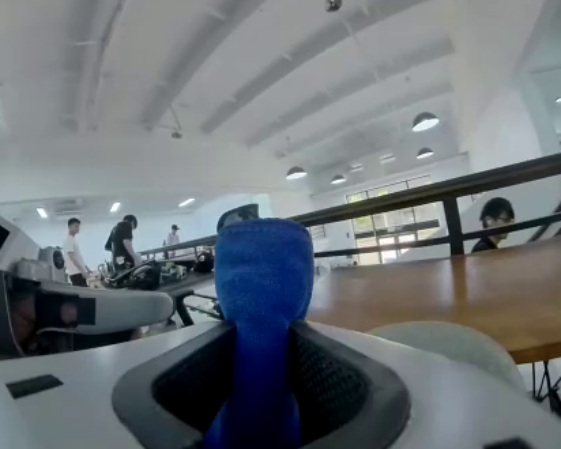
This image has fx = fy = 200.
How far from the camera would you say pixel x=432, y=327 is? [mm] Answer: roughly 245 millimeters
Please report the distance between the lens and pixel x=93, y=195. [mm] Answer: roughly 2779 millimeters
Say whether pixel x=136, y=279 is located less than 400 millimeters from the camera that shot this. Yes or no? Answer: no
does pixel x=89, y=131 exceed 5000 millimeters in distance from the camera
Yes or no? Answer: no
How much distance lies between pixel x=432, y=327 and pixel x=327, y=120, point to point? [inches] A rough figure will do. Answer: roughly 217 inches
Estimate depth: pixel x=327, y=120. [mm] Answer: roughly 4904 millimeters
